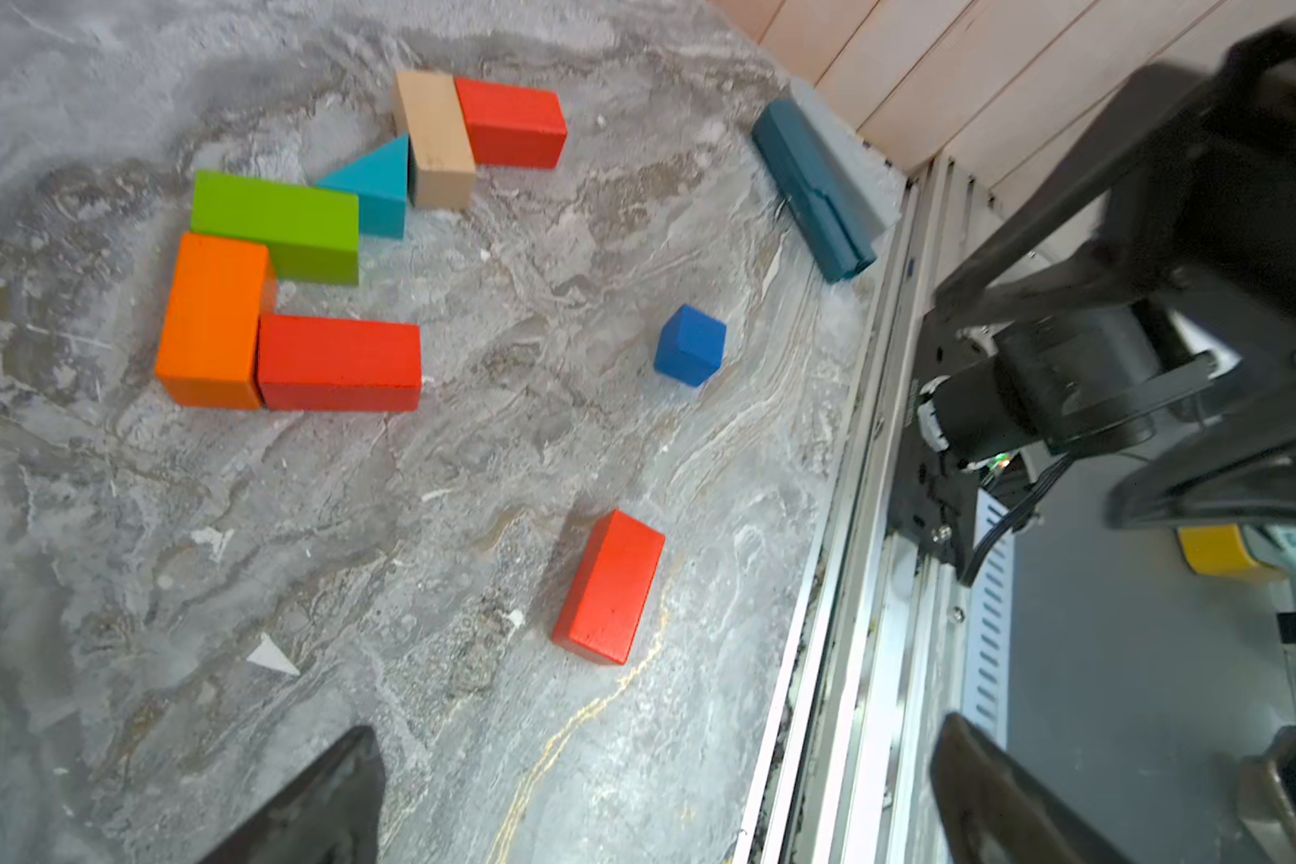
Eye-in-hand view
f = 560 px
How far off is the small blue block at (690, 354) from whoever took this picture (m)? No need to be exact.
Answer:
0.31 m
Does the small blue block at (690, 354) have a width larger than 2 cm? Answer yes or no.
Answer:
yes
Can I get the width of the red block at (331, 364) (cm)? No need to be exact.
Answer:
4 cm
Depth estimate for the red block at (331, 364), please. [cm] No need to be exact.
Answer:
23 cm
